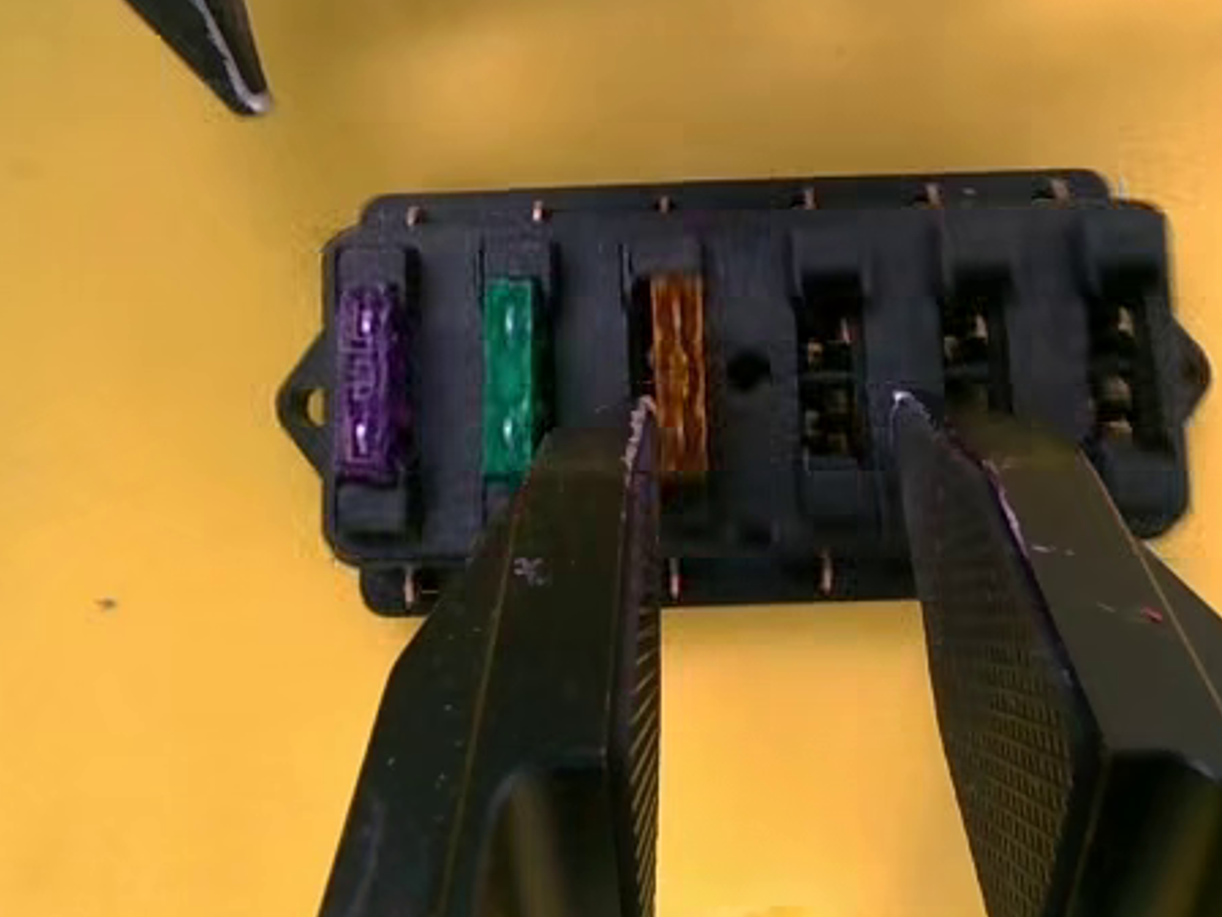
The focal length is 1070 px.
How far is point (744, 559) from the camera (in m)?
0.111
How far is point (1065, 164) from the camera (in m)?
0.137
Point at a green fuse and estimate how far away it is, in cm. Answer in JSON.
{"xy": [510, 297], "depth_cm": 10.7}
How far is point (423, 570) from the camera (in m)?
0.118
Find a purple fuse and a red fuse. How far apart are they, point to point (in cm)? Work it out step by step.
Purple fuse: at (371, 442), depth: about 10.5 cm
Red fuse: at (679, 333), depth: about 10.8 cm
Offset across the image: about 3.2 cm
Depth offset = 10.8 - 10.5 = 0.3 cm
Distance = sqrt(offset across the image^2 + depth offset^2) = sqrt(3.2^2 + 0.3^2) = 3.2 cm
